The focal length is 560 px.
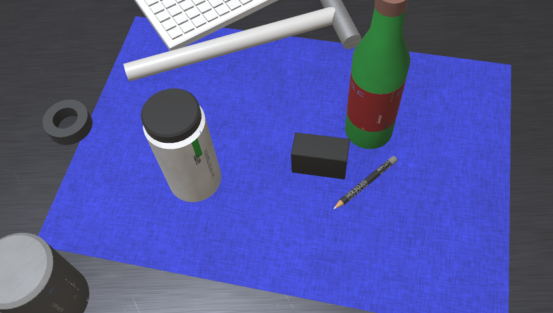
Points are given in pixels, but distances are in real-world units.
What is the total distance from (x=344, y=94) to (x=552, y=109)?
26.2cm

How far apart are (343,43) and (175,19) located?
241mm

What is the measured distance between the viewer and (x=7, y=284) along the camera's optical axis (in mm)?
514

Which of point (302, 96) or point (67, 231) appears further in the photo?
point (302, 96)

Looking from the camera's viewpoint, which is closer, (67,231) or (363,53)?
(363,53)

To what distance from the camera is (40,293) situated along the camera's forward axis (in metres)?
0.516

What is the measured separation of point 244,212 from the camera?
0.659 m

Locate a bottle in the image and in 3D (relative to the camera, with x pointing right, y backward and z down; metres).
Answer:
[378, 77], at (0.104, -0.572, -0.081)

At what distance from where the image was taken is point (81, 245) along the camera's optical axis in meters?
0.648

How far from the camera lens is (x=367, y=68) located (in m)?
0.571

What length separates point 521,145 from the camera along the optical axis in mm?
687

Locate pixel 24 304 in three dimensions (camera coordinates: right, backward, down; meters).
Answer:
(-0.229, -0.510, 0.135)

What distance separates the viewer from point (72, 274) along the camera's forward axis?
0.575 metres

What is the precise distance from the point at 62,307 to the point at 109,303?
0.062 meters

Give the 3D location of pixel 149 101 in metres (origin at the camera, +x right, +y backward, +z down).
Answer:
(-0.127, -0.560, -0.055)

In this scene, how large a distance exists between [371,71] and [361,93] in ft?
0.130

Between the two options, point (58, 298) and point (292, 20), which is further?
point (292, 20)

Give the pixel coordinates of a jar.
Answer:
(182, 143)

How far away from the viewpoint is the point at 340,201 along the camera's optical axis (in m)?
0.651

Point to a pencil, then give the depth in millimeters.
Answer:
(366, 182), 662 millimeters
